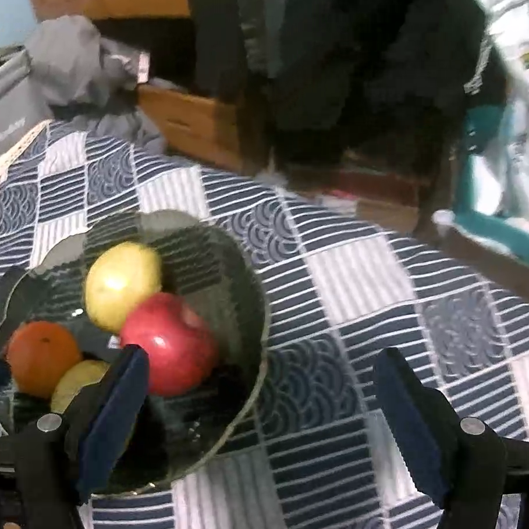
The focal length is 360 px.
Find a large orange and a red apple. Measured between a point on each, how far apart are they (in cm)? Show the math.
Large orange: at (43, 351), depth: about 23.3 cm
Red apple: at (179, 344), depth: about 22.7 cm
Difference across the image: about 11.4 cm
Depth difference = 23.3 - 22.7 = 0.6 cm
Distance = sqrt(difference across the image^2 + depth difference^2) = sqrt(11.4^2 + 0.6^2) = 11.4 cm
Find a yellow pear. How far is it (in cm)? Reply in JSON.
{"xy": [124, 275], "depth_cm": 26.4}
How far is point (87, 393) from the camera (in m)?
0.08
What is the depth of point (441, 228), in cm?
41.5
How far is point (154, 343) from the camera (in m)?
0.22
